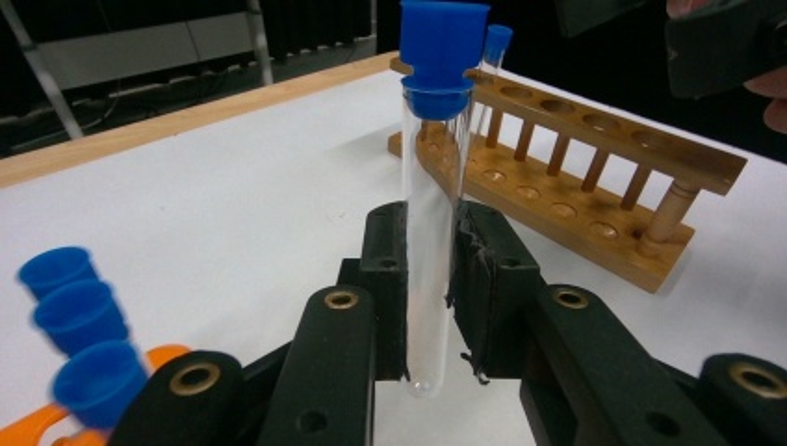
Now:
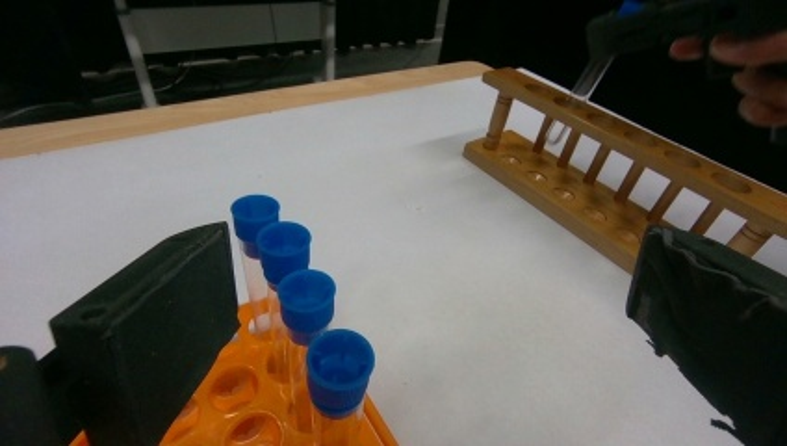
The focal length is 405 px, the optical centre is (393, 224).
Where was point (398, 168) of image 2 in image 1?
[317, 175]
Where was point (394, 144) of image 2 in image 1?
[313, 149]
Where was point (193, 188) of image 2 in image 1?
[81, 234]
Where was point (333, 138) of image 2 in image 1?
[245, 153]
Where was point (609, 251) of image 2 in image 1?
[547, 230]
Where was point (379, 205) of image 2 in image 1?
[297, 219]
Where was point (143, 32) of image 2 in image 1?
[57, 67]
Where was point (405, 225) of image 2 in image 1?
[326, 238]
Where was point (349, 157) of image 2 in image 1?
[264, 171]
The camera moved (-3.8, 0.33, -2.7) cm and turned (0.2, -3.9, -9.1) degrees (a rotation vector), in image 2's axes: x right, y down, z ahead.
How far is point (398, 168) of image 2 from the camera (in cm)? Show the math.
Match in image 1: (317, 175)
Lens distortion: small
With the camera's turn undone = (317, 175) rotated by (-0.2, 3.9, 9.1) degrees = (354, 168)
Disparity in x = 354 - 398 = -44 px
Pixels from centre = 354 - 393 = -39 px
Depth = (focal length * move right - pixels from centre * move ahead) / disparity = (405 * (-3.8) - (-39) * (-2.7)) / (-44) = (-1539 - 105.3) / (-44) = -1644.3 / (-44) = 37.4 cm
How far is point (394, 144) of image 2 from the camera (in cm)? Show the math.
Match in image 1: (313, 149)
Lens distortion: small
With the camera's turn undone = (313, 149) rotated by (-0.2, 3.9, 9.1) degrees = (354, 142)
Disparity in x = 354 - 394 = -40 px
Pixels from centre = 354 - 393 = -39 px
Depth = (focal length * move right - pixels from centre * move ahead) / disparity = (405 * (-3.8) - (-39) * (-2.7)) / (-40) = (-1539 - 105.3) / (-40) = -1644.3 / (-40) = 41.1 cm
